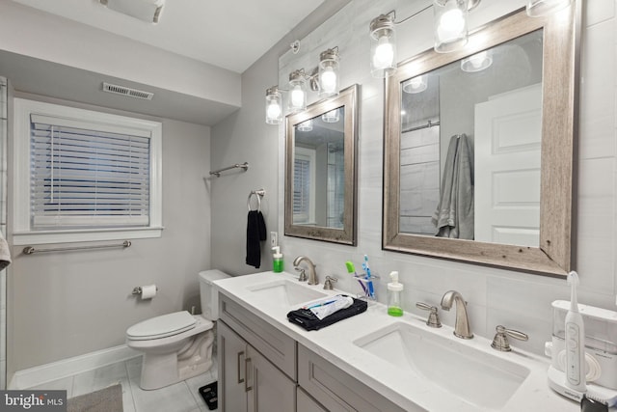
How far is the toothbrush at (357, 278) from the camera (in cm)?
130.2
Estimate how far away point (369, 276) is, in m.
1.248
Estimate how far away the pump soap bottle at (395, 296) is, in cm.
112.6
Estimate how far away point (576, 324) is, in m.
0.634
